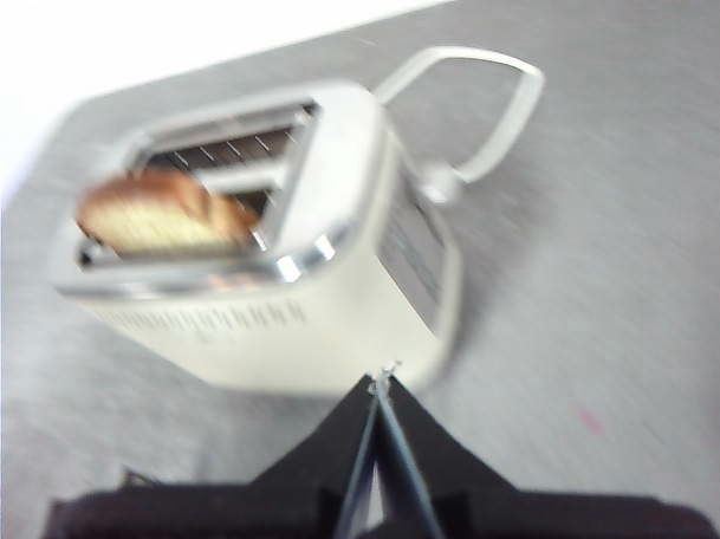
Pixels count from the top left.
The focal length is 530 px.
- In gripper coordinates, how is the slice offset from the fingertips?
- 12.2 cm left, 0.5 cm up, 16.4 cm forward.
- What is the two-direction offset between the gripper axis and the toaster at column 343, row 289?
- 2.4 cm left, 3.8 cm down.
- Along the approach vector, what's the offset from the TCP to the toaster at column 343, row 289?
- 15.9 cm.
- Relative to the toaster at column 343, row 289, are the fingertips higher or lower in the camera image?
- Lower.
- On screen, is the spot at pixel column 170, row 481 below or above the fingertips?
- Below.
